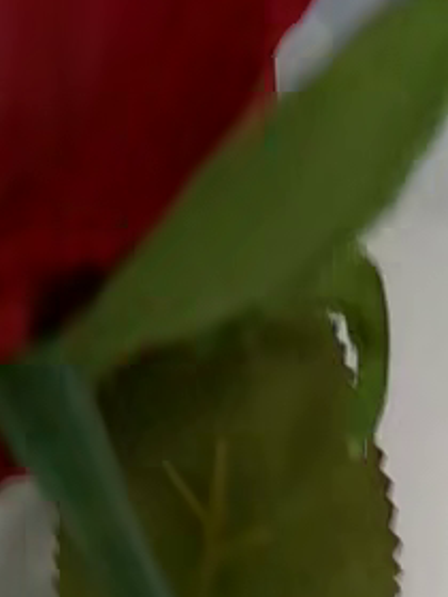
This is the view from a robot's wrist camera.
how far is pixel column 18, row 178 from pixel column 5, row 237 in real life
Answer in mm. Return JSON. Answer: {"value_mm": 7}
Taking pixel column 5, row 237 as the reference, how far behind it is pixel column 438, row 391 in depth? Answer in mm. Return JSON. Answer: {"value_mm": 37}
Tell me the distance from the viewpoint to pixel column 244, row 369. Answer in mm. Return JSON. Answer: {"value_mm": 100}
